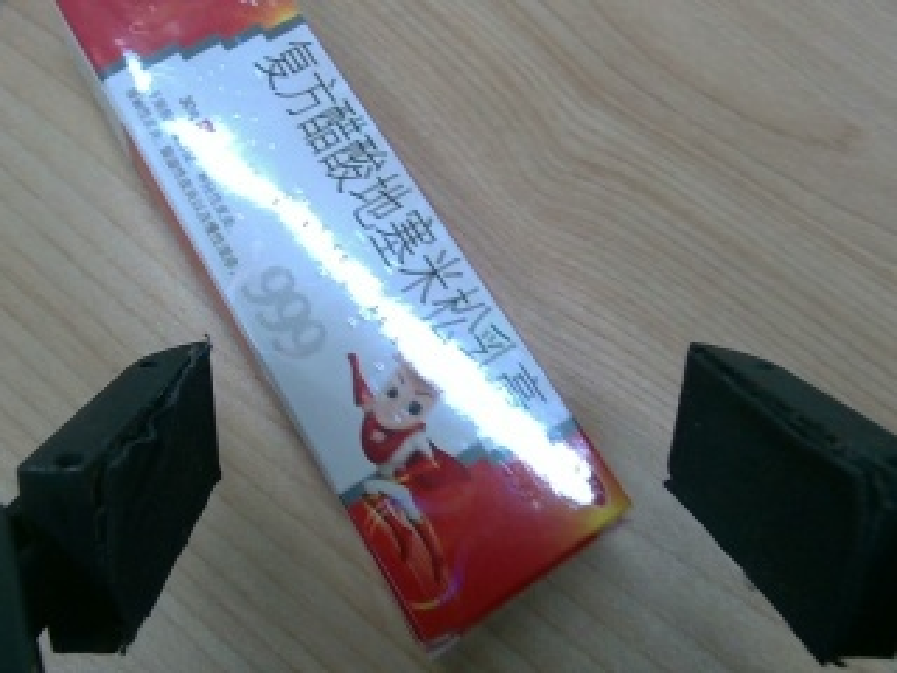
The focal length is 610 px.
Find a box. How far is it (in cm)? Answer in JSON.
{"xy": [472, 483], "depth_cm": 9.8}
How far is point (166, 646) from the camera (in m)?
0.11
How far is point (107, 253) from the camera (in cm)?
13.0
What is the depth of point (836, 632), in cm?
6.5
